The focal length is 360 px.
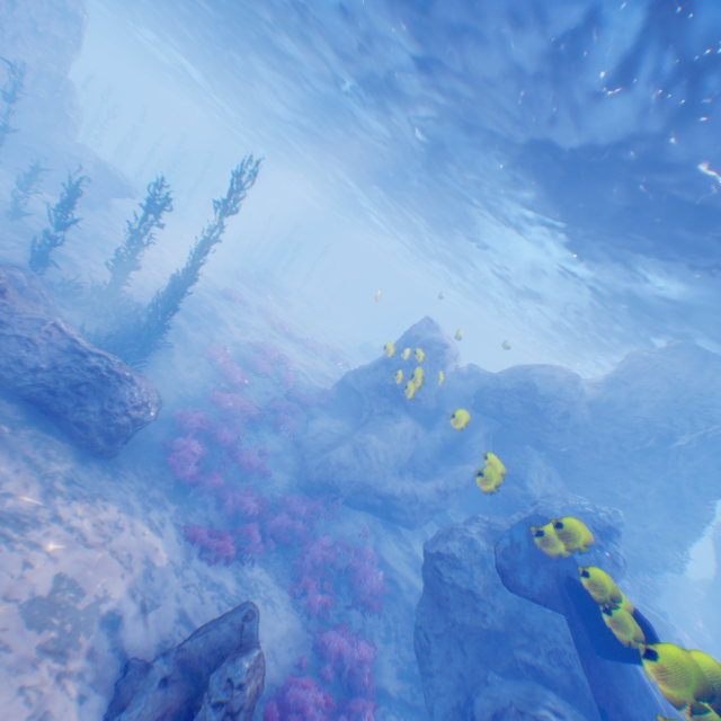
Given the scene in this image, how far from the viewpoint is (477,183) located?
15.8m

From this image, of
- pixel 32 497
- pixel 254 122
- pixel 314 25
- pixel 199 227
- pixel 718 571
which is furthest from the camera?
pixel 199 227

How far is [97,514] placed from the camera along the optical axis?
755 centimetres

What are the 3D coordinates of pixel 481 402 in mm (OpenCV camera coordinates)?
(5548, 1935, 16516)

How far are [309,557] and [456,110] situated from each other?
1548 centimetres

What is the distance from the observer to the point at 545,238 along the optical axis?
1627cm

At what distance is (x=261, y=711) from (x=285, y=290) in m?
36.5

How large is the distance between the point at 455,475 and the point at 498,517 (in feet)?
10.4

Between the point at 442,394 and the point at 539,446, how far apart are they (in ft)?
15.5

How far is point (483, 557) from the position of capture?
10.4m

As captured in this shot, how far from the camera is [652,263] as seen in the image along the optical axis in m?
12.6

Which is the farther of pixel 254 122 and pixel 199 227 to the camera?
pixel 199 227

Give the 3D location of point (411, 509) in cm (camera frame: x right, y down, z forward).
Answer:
(208, 605, 1462)

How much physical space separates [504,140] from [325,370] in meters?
17.2

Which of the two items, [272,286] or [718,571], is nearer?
[718,571]

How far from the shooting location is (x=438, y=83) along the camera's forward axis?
1141 cm

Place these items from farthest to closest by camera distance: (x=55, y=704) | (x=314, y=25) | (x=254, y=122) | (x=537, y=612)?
(x=254, y=122)
(x=314, y=25)
(x=537, y=612)
(x=55, y=704)

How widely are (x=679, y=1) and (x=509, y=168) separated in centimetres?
749

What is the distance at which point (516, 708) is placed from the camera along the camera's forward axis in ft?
24.7

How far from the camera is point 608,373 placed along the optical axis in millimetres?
16984

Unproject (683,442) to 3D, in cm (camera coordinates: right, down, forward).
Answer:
(1412, 357, 1577)

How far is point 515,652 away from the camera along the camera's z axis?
9172 millimetres

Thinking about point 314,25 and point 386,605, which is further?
point 314,25
